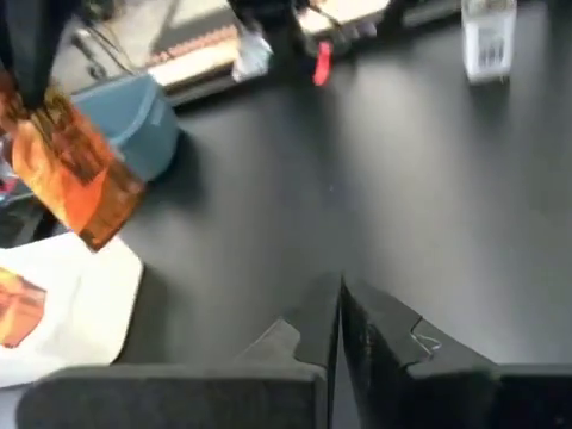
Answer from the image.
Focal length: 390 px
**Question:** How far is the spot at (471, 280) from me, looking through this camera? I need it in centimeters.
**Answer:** 28.5cm

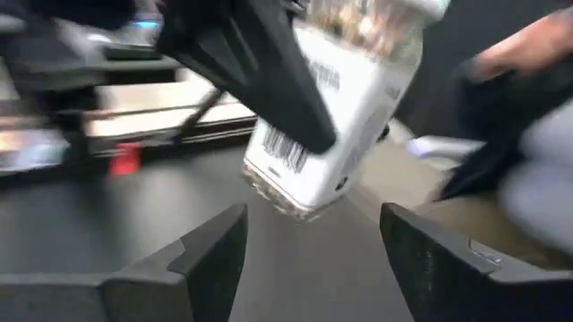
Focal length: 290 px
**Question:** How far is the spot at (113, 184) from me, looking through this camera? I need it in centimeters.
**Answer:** 40.8cm

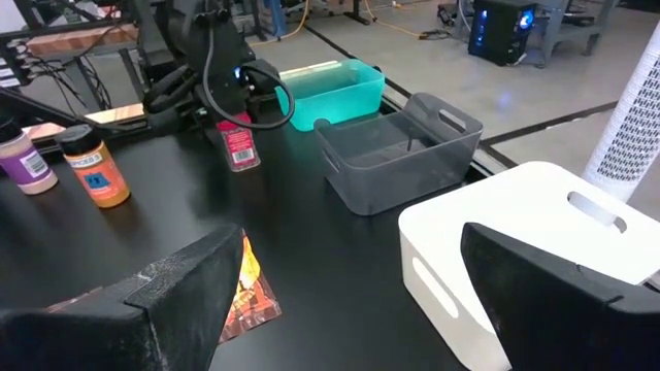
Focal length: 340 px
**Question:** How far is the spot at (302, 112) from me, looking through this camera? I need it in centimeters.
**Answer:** 57.9cm

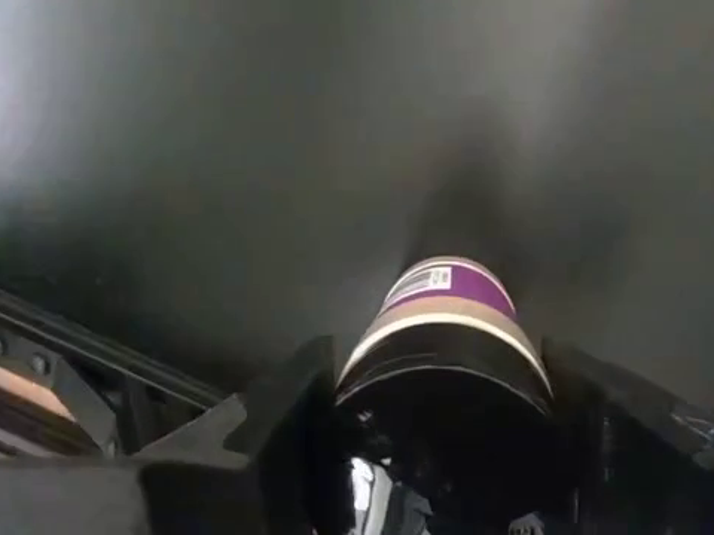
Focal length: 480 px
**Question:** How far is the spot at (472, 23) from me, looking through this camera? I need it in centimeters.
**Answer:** 16.4cm

